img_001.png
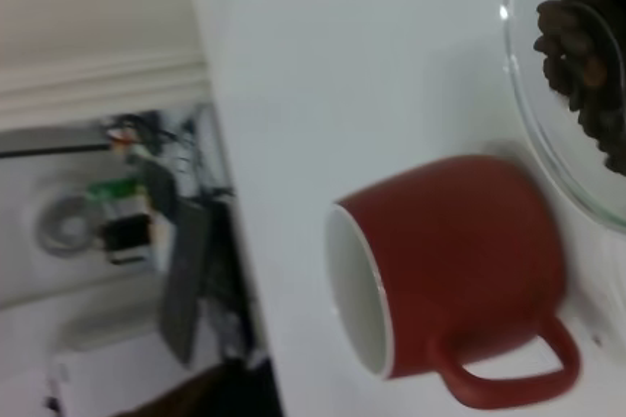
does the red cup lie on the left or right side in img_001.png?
right
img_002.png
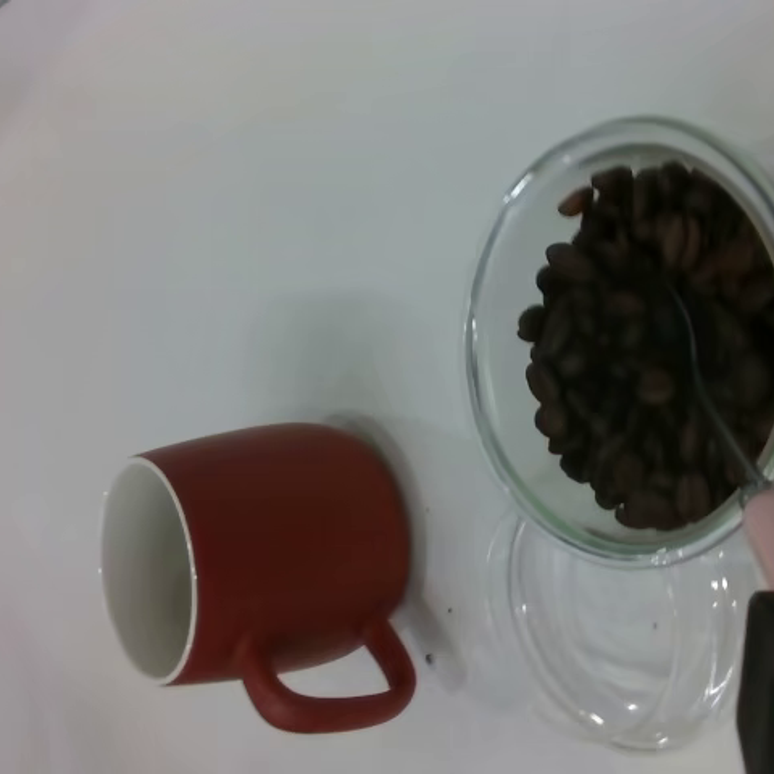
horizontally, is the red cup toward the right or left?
left
